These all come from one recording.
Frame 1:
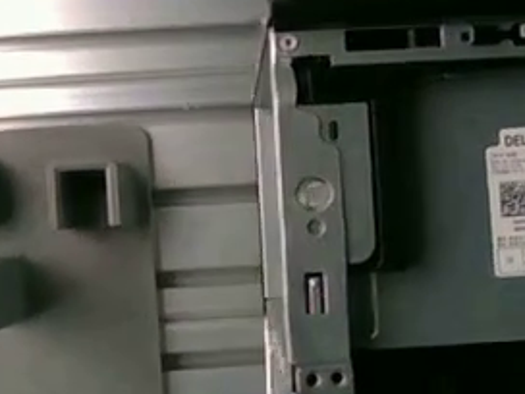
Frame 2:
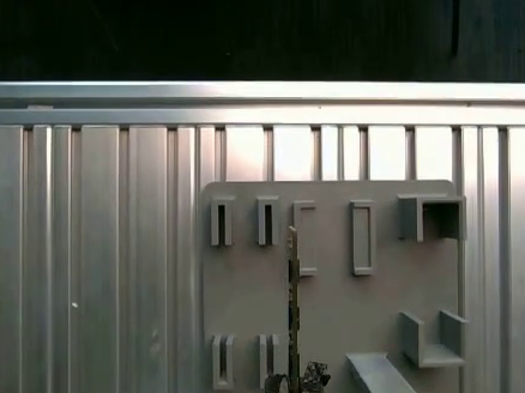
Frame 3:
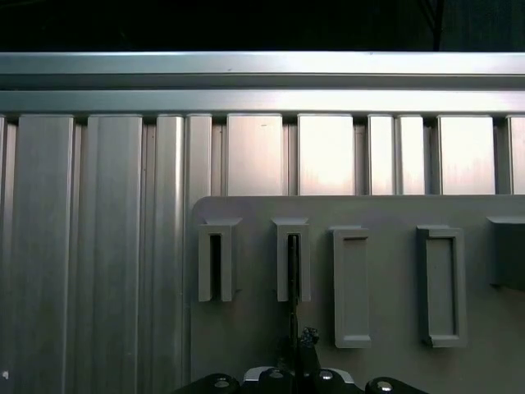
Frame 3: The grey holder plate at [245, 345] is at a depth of 170 mm.
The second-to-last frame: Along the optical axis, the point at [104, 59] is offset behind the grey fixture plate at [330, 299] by 818 mm.
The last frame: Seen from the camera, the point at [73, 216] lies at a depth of 177 mm.
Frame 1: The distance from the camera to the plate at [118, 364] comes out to 362 mm.
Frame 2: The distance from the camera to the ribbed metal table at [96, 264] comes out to 386 mm.
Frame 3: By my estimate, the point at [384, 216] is 172 mm from the camera.
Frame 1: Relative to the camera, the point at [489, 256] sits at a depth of 220 mm.
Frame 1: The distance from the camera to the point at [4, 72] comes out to 368 mm.
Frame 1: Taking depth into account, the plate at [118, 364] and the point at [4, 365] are 54 mm apart.
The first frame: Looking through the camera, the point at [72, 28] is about 370 mm away.
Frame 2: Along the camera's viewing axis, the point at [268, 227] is 373 mm out.
